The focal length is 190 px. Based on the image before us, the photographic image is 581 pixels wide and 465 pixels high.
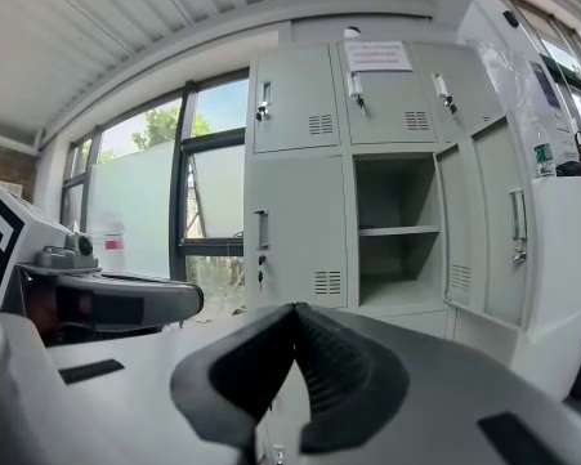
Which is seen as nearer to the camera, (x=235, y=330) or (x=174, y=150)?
(x=235, y=330)

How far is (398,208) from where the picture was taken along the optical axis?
0.824m

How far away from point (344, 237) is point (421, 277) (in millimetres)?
392

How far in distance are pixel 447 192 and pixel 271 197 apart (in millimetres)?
491

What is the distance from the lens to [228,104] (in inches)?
54.52

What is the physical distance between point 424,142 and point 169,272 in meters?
1.776

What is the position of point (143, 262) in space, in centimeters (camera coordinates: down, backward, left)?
(29.7, -155.2, 133.3)

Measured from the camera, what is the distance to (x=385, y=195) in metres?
0.835

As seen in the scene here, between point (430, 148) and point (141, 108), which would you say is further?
point (141, 108)

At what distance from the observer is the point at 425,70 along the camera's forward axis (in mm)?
431

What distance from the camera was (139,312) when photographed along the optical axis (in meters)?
0.107

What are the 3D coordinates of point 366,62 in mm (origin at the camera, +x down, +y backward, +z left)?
(-552, -470, -249)

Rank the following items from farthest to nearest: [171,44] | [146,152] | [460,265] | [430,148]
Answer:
[146,152], [171,44], [430,148], [460,265]

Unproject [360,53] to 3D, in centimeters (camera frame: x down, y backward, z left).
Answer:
(-59.8, -47.3, -23.4)

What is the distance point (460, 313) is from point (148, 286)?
0.686 meters

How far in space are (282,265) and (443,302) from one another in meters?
0.463

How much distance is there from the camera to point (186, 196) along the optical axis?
4.814ft

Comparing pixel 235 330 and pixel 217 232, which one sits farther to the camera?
pixel 217 232

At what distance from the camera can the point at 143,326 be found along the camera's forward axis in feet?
0.358

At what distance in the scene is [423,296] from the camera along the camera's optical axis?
1.665 ft

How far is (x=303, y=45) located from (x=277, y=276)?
0.783 meters

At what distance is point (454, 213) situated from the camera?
1.371ft

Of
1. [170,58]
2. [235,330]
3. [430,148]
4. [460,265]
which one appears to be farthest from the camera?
[170,58]
